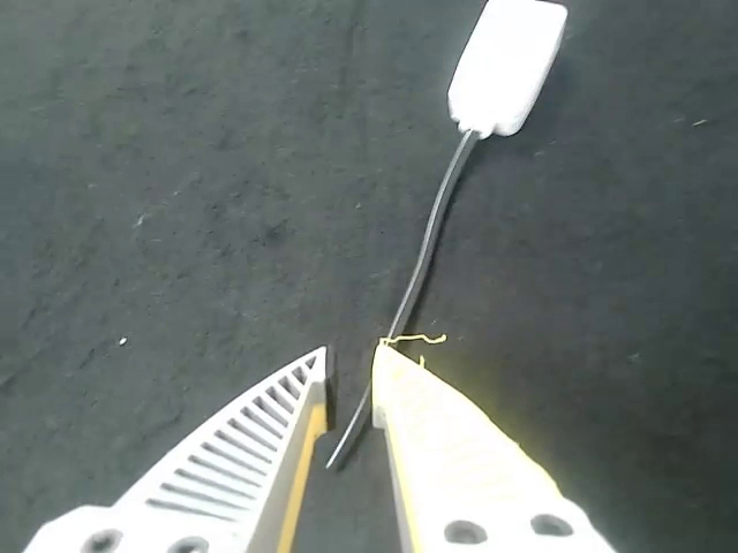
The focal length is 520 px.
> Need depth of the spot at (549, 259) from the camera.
Roughly 18.8 centimeters.
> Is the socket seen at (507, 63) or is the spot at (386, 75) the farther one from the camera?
The spot at (386, 75), I'd say.
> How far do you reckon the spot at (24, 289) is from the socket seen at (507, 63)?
I'd say 20.9 centimeters.
